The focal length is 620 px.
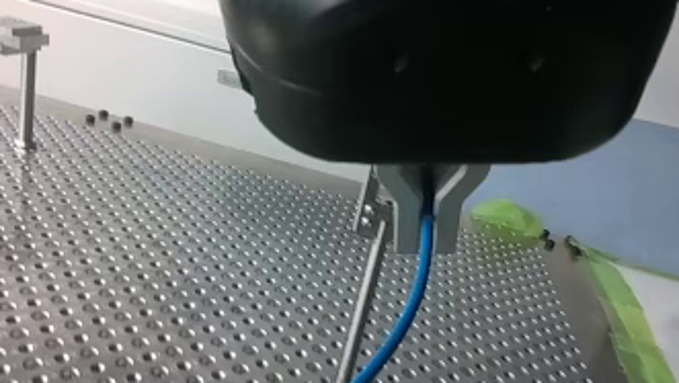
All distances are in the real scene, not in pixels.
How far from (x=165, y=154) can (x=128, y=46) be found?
607mm

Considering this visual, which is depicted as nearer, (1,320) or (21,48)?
(1,320)

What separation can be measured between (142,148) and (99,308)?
1.022 feet

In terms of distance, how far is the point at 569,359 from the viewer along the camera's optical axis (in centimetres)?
45.5

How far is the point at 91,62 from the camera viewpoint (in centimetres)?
121.5

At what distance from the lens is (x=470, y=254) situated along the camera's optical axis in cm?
60.2

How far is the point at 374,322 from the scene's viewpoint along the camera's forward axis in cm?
44.5

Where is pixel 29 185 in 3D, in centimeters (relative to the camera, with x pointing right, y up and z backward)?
(-25.3, 0.5, -52.9)

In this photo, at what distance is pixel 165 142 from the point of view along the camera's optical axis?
70.8cm

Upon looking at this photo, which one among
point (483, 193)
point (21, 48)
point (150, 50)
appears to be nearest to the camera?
point (21, 48)

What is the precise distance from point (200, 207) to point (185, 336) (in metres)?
0.196

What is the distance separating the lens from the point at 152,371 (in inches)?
13.71

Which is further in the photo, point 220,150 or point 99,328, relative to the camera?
point 220,150

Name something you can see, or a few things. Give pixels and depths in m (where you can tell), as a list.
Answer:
- thin post (364, 300): 0.334 m
- blue cable (411, 312)

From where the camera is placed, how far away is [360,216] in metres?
0.317

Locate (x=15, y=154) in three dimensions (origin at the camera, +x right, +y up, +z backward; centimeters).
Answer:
(-29.0, 3.3, -58.3)

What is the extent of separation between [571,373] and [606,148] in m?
0.668

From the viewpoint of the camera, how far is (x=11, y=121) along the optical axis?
0.658 m
